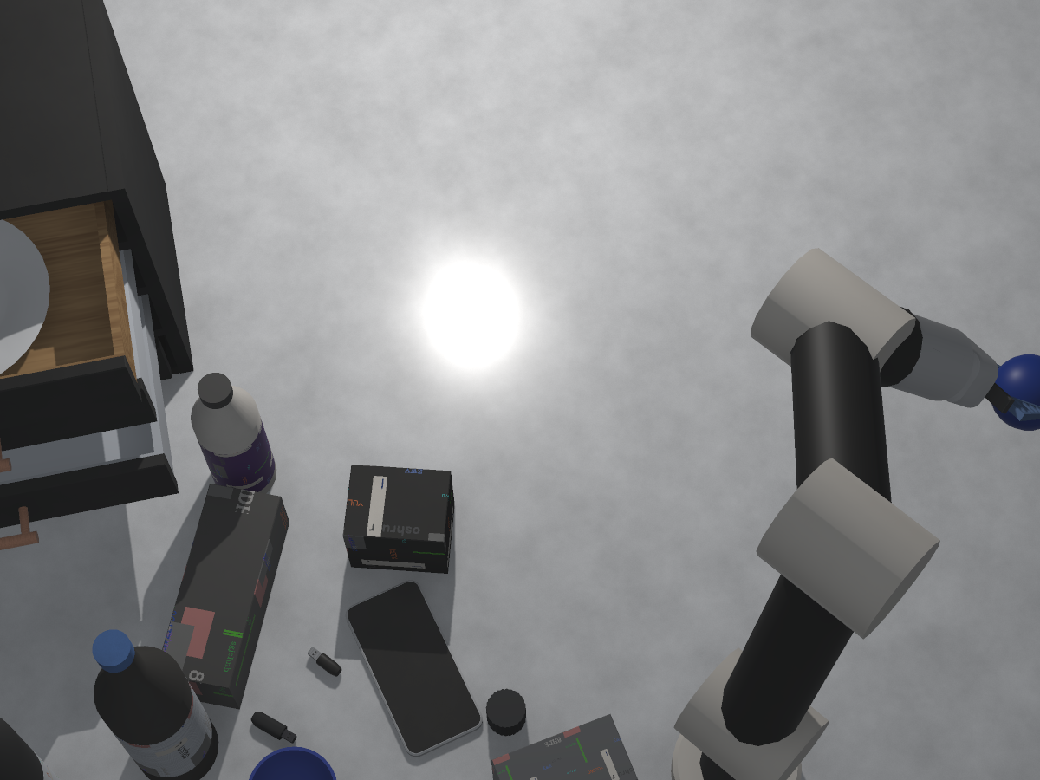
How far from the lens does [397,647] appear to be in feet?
5.982

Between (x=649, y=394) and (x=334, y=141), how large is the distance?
0.441 m

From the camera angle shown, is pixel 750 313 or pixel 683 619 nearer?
pixel 683 619

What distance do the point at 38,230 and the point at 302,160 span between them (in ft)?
1.342

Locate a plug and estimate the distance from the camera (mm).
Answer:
(272, 727), 1789 mm

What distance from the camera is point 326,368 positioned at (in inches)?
77.00

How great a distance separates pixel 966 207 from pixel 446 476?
63.4 centimetres

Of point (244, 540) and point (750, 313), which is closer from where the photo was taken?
point (244, 540)

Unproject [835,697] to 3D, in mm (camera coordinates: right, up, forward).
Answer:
(292, -285, 1806)

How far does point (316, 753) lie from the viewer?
5.776 ft

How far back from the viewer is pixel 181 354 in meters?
1.921

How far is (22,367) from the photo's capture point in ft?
5.439

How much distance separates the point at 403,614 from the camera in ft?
6.026

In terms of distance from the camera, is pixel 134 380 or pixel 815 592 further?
pixel 134 380

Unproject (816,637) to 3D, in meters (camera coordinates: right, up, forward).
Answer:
(0.217, -0.181, 1.426)

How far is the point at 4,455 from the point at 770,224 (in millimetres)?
801

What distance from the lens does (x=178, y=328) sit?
6.150 ft

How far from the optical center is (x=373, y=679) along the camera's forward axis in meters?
1.812
